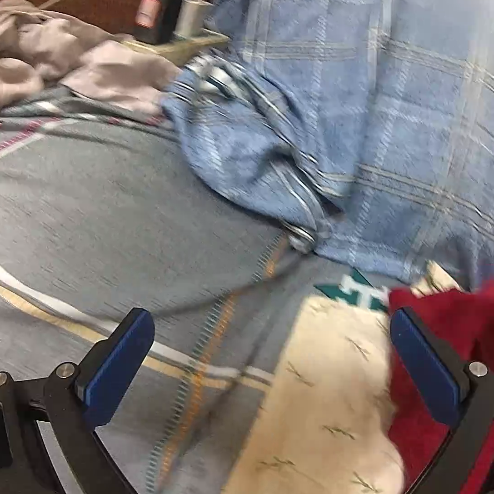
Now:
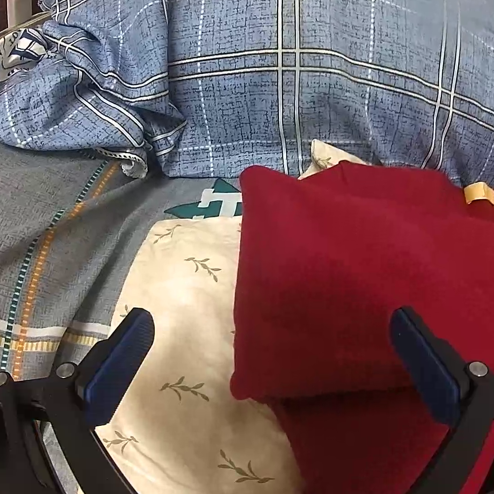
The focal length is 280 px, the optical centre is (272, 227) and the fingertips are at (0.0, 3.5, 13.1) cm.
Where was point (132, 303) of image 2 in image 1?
[294, 360]
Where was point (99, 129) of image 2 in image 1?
[291, 204]
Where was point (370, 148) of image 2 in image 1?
[467, 279]
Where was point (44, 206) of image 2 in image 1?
[241, 262]
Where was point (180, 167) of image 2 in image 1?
[328, 249]
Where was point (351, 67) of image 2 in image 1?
[480, 220]
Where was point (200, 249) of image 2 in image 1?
[352, 332]
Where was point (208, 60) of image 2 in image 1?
[384, 176]
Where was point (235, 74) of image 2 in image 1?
[400, 197]
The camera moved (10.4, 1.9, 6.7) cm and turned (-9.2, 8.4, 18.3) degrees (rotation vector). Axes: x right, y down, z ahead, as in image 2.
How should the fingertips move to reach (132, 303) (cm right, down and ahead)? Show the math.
In image 1: (294, 360)
Lens distortion: too large to triangulate
Depth ≈ 15.5 cm
Right of the camera ≈ -8.8 cm
Down from the camera ≈ 4.8 cm
From the fingertips = (right, down, depth) - fingertips = (-8.8, 4.8, 15.5) - (0.0, 3.5, 13.1) = (-8.8, 1.3, 2.4) cm
Between the fingers? no
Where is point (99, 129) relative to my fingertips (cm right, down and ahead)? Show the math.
In image 1: (291, 204)
Lens distortion: too large to triangulate
Depth ≈ 18.2 cm
Right of the camera ≈ -13.8 cm
Down from the camera ≈ -7.8 cm
From the fingertips = (right, down, depth) - fingertips = (-13.8, -7.8, 18.2) - (0.0, 3.5, 13.1) = (-13.8, -11.3, 5.1) cm
Between the fingers? no
